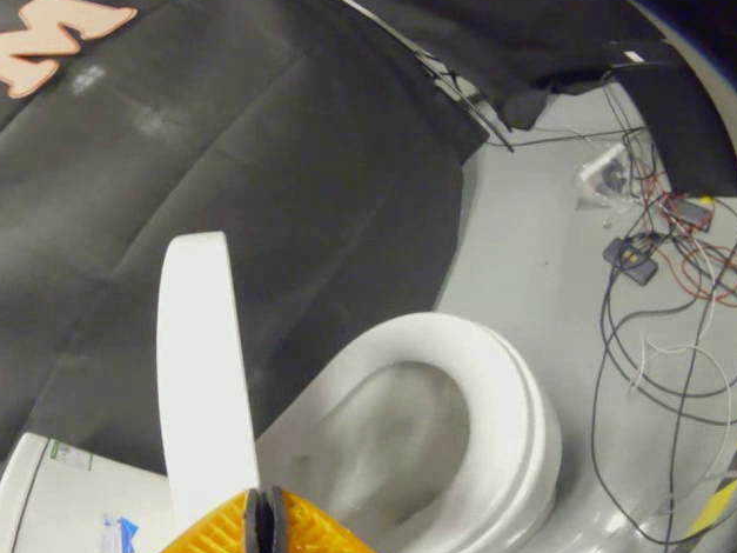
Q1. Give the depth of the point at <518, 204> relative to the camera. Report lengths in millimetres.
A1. 972 mm

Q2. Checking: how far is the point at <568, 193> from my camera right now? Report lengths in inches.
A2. 34.0 in

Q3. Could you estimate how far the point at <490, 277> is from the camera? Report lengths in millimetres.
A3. 881 mm

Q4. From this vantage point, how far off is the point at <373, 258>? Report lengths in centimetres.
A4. 79.7 cm

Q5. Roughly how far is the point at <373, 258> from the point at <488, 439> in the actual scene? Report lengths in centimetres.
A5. 58.1 cm

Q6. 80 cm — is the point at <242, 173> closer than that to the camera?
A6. Yes

